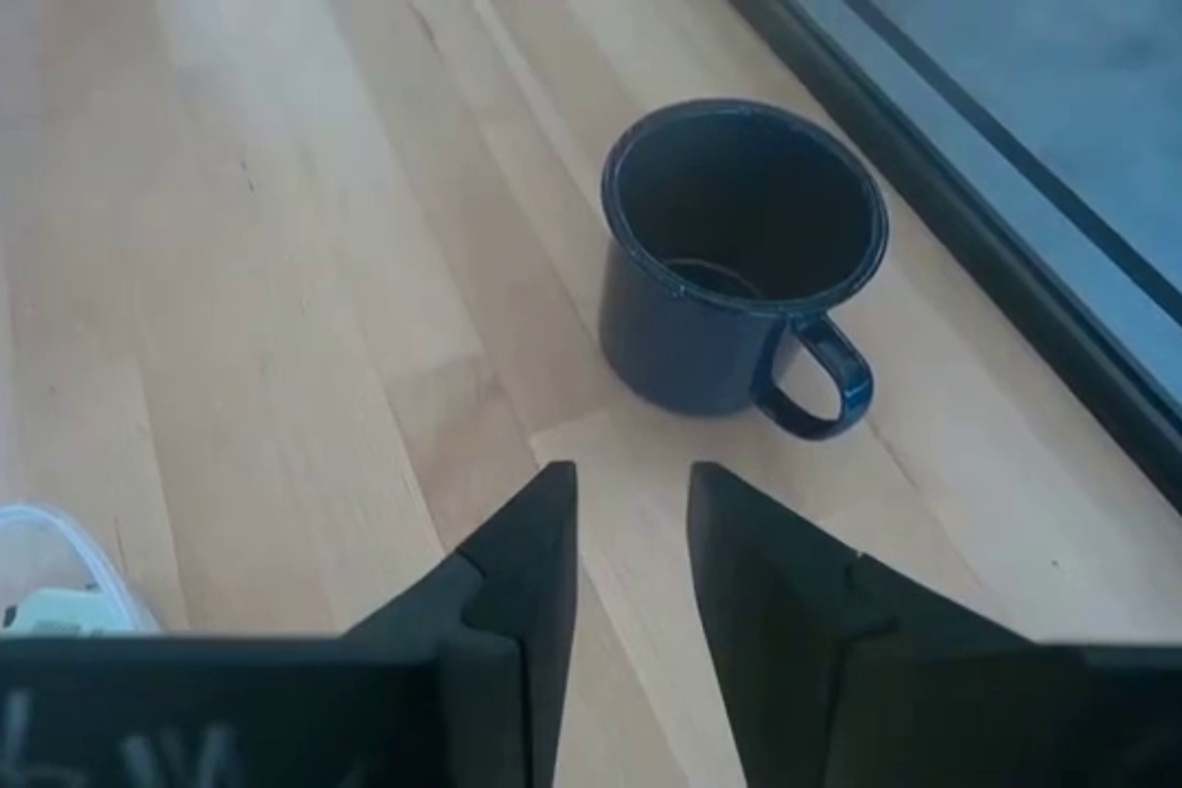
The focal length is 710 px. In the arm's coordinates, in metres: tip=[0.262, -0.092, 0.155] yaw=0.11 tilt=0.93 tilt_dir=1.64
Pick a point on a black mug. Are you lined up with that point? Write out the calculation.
Black mug: at (740, 195)
Where the gripper would land if lowered straight down: (569, 705)
Offset right in the image ~ 0.070 m
Offset up in the image ~ 0.194 m
Image right, in the arm's axes = (cos(yaw), sin(yaw)) = (cos(0.11), sin(0.11)) = (0.994, 0.110)
Image up, in the arm's axes = (-sin(yaw), cos(yaw)) = (-0.110, 0.994)
Move = offset right * image right + offset up * image up = 0.070 * (0.994, 0.110) + 0.194 * (-0.110, 0.994) = (0.048, 0.201) m
Goal = tip + move = (0.262, -0.092) + (0.048, 0.201) = (0.310, 0.109) m
Length of the move = sqrt(0.048**2 + 0.201**2) = 0.207 m
Lined up (within 0.02 m)? 0.207 >= 0.02, so no
